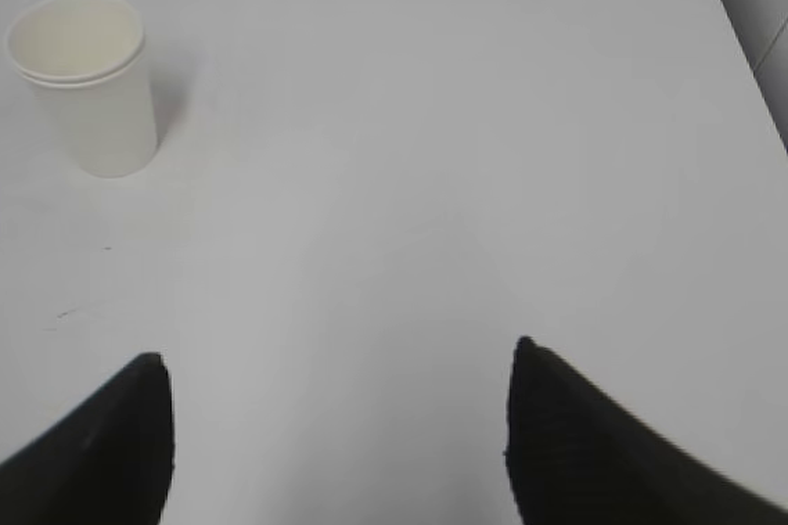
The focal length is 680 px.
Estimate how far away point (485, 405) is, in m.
0.351
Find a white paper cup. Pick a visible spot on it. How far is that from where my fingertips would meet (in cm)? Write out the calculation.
Where the fingertips would meet: pixel (341, 395), depth ≈ 12.1 cm
White paper cup: pixel (75, 46), depth ≈ 40.4 cm
Forward = object depth − fingertip depth = 40.4 − 12.1 = 28.3 cm
Right of the fingertips ≈ -16.0 cm
Down from the fingertips ≈ -14.8 cm
Distance = √(forward² + right² + down²) = √(28.3² + (-16.0)² + (-14.8)²) = 35.7 cm
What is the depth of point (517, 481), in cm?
11.7
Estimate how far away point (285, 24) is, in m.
0.518
